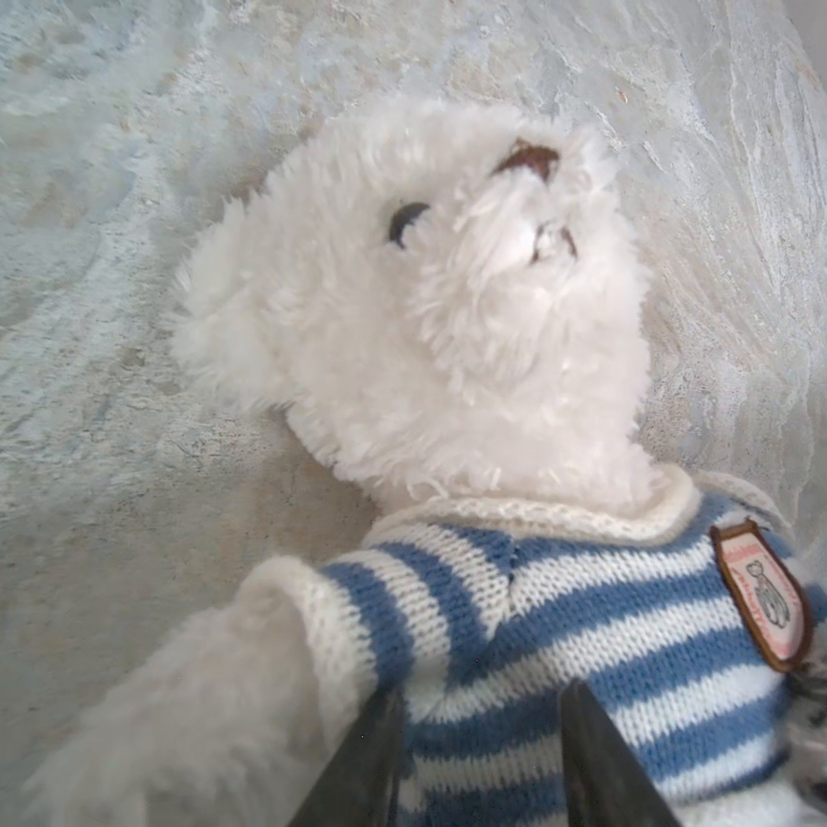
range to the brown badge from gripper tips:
8 cm.
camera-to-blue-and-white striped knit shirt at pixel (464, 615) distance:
9 cm.
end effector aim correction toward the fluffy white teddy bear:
Left: 1 cm / up: 7 cm.
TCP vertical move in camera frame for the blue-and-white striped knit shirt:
Up.
